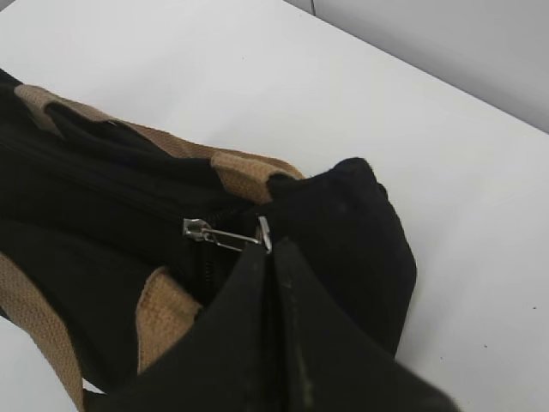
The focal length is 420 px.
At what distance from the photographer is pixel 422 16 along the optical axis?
1.226ft

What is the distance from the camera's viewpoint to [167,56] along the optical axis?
0.460m

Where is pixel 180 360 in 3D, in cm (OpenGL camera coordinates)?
(-1.5, -2.7, -6.7)

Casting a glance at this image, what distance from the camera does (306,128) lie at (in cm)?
37.3

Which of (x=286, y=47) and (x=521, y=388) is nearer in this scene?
(x=521, y=388)

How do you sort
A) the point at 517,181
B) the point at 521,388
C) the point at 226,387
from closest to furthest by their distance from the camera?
the point at 226,387 < the point at 521,388 < the point at 517,181

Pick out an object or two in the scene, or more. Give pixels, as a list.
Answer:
- zipper slider [196, 228]

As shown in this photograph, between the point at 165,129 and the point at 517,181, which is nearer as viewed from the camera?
the point at 517,181

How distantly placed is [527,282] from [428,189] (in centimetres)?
9.0

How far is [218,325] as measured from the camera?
0.078m

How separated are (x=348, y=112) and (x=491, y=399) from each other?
23.5 centimetres

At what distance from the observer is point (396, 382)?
0.061m

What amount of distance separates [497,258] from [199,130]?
0.273 m

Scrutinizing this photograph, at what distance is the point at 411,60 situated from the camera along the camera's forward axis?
40.9 centimetres

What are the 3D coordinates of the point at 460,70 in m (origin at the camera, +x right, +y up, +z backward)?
(0.165, 0.107, -0.380)

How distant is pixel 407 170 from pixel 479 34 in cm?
12.9

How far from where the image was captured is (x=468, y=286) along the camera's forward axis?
28.6 centimetres

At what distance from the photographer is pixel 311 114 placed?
37.8cm
